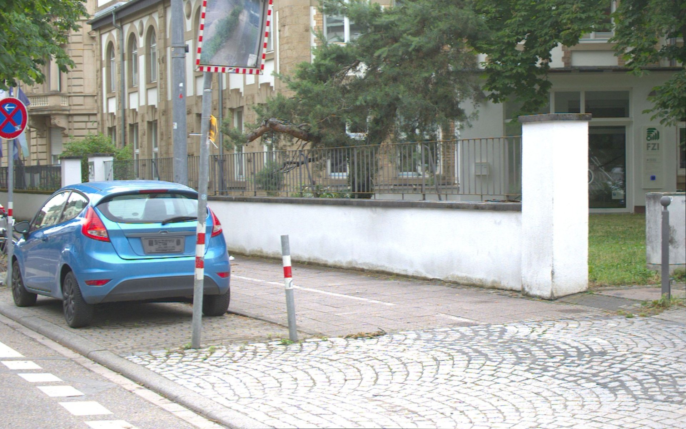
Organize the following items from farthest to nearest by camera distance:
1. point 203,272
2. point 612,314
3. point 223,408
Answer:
point 612,314
point 203,272
point 223,408

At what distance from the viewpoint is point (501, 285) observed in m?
13.8

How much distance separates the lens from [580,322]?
11.4 meters

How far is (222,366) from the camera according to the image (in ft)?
31.9

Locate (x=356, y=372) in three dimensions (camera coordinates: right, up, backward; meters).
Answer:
(0.12, -1.23, -9.34)

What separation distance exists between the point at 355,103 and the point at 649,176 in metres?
9.04

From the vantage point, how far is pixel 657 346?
32.0 feet

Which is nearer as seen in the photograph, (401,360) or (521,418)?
(521,418)

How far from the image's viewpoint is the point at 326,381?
29.5 ft

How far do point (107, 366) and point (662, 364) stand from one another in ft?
14.6

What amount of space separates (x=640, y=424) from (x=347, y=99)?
19996mm

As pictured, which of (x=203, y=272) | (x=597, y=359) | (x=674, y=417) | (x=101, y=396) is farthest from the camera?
(x=203, y=272)

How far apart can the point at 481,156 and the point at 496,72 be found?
3062 mm

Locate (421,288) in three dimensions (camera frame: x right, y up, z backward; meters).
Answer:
(0.96, -0.93, -14.54)

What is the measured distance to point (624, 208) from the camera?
31808mm

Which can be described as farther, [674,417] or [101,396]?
[101,396]

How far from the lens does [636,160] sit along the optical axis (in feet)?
104

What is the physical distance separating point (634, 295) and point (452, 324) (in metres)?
2.39

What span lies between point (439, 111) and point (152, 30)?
22381 millimetres

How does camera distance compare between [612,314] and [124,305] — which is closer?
[612,314]

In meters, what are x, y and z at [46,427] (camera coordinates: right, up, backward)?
(-1.82, -1.33, -7.57)

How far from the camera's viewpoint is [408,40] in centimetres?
2779

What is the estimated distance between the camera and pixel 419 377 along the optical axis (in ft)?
29.7
